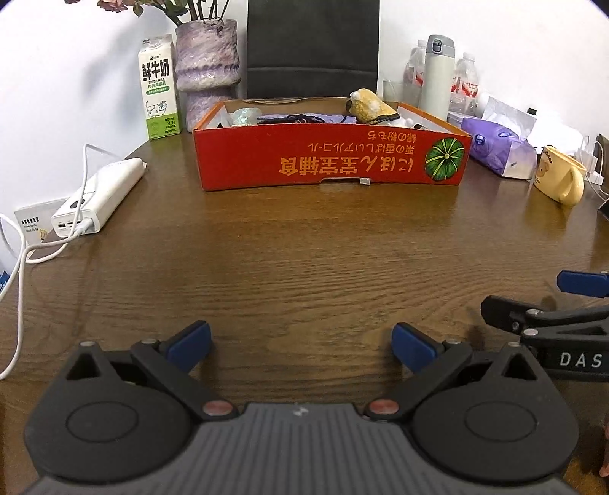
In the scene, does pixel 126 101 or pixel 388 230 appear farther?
pixel 126 101

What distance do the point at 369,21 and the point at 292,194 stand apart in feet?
1.334

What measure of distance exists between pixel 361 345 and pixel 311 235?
106 mm

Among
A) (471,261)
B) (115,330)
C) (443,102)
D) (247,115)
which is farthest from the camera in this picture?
(443,102)

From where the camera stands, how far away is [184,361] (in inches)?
4.25

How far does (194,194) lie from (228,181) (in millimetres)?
41

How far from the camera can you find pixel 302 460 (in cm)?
4.3

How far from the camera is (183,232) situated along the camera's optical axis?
0.766 ft

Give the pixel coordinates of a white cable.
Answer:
(23, 259)

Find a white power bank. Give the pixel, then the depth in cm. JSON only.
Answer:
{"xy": [101, 194], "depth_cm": 24.1}

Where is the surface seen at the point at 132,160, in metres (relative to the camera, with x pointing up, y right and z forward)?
(0.128, -0.230, 0.318)

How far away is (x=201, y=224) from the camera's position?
242 millimetres

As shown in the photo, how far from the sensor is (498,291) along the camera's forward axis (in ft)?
0.585

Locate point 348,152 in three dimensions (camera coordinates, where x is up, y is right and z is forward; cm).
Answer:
(10.7, 4.7, 28.0)

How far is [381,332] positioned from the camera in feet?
0.512

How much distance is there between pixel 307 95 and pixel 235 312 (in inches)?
18.34

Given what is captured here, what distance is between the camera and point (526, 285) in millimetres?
182

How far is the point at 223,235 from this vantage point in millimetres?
228

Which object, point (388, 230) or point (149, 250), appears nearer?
point (149, 250)
